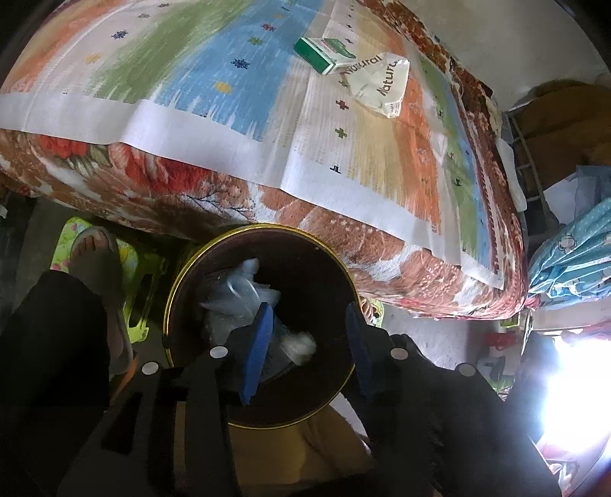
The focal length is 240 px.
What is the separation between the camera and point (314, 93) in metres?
0.246

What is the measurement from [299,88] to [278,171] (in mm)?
127

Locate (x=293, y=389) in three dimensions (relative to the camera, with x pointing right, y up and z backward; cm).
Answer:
(-2.3, -19.9, -30.0)

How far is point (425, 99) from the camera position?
448 millimetres

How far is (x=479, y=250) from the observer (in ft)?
1.448

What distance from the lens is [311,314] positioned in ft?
1.262

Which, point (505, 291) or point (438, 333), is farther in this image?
point (438, 333)

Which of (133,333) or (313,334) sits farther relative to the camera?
(133,333)

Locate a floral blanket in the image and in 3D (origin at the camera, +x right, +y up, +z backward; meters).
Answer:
[152, 190], at (-0.162, 0.064, -0.198)

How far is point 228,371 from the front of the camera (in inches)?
2.75

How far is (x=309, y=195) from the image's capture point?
0.229 m

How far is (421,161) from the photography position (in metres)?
0.360

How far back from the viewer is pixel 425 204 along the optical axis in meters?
0.329

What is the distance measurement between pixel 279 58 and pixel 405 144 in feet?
0.779

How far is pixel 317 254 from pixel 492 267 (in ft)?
1.678

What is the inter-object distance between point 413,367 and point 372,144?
0.938ft

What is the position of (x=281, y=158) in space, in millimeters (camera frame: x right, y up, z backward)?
(-26, 91, -213)

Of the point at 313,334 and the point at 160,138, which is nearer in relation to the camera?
the point at 160,138
